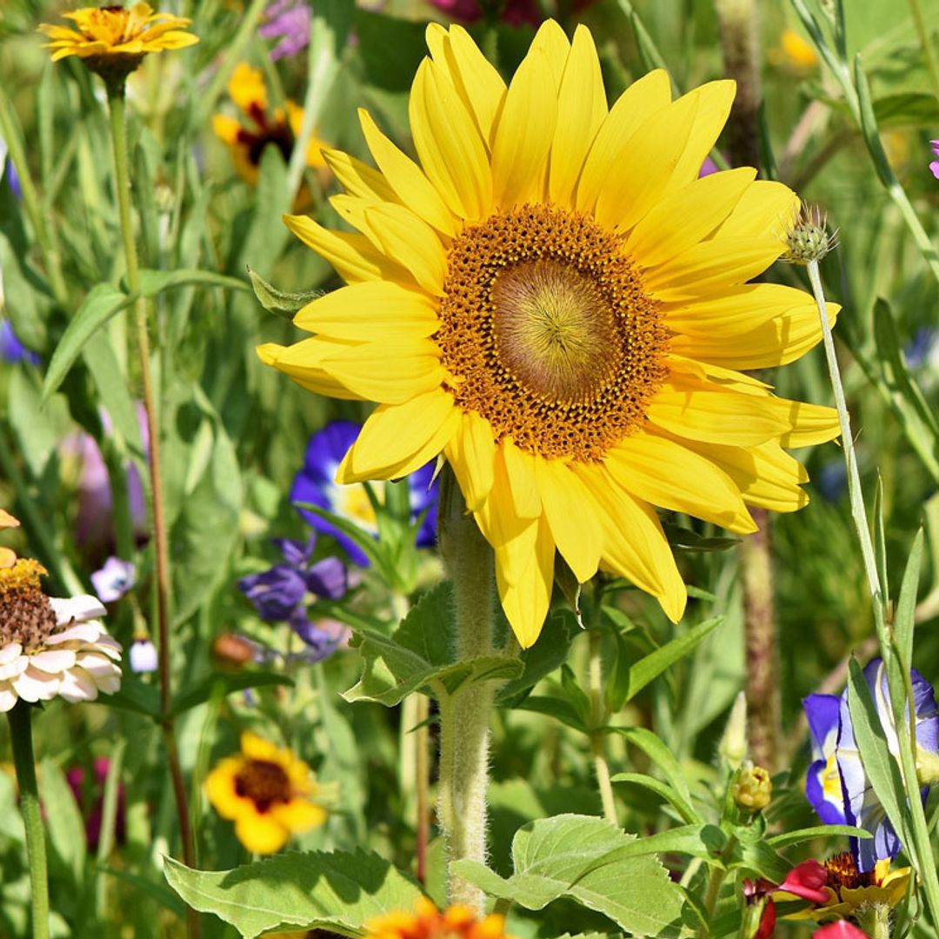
> Say the depth of the sunflower at pixel (563,316). [cm]
50.3 centimetres
> How far is the sunflower center disc at pixel (550,331) from me, looking through this camera (cm)?
49.9 centimetres
> How far is the green leaf at pixel (876,752) from me, looking through this camera (cm)?
47.1 centimetres
> Quick one: depth of the yellow sunflower petal at pixel (576,116) (cm)?
48.2 centimetres
> Which is closer: the point at (209,508), the point at (540,563)?
the point at (540,563)
> I want to know how far the yellow sunflower petal at pixel (576,116) is from the sunflower center disc at pixel (550,331). [cm]
5.0 centimetres
